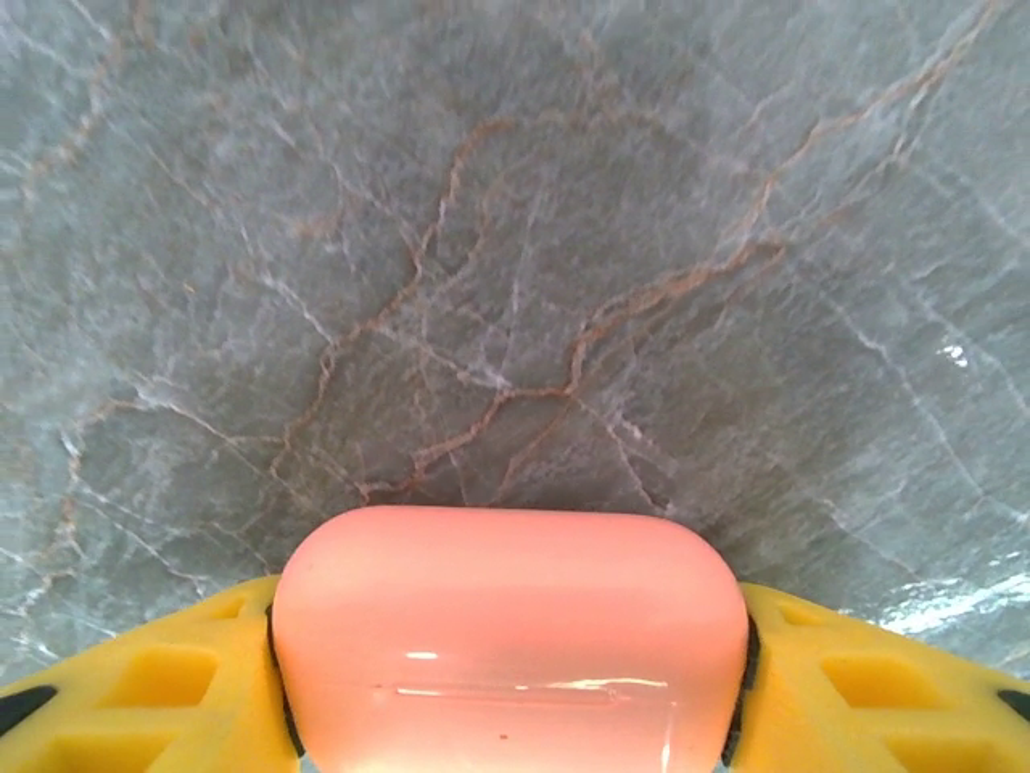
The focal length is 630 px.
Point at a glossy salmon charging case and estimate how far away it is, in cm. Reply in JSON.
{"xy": [453, 640], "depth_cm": 7.1}
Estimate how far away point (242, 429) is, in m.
0.088
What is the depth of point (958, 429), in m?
0.081
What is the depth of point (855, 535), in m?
0.089
